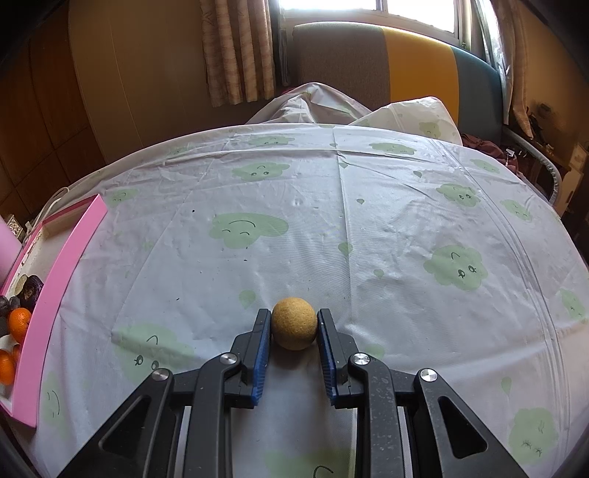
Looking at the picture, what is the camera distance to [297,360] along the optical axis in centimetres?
11.1

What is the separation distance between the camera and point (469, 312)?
116 mm

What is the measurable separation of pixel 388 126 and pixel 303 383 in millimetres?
541

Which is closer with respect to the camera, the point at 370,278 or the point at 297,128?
the point at 370,278

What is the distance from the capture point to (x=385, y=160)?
0.827 ft

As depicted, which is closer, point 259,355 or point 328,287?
point 259,355

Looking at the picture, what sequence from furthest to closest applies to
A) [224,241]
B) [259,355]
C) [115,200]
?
1. [115,200]
2. [224,241]
3. [259,355]

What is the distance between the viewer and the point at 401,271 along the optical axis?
145mm

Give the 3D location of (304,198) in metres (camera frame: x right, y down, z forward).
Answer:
(0.011, -0.054, 0.207)

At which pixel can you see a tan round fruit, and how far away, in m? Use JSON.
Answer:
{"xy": [293, 324], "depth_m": 0.106}

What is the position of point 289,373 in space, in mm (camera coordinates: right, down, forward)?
(-2, 61, 106)

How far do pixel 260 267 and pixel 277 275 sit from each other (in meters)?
0.014

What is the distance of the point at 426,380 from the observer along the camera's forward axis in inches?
2.40

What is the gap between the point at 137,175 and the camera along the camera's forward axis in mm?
292

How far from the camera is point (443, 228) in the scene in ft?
0.556

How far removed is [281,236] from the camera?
175mm

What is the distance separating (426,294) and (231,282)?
13.2 centimetres

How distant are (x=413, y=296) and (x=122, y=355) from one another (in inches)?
7.85

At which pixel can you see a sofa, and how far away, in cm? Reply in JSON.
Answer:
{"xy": [368, 70], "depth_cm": 64.9}
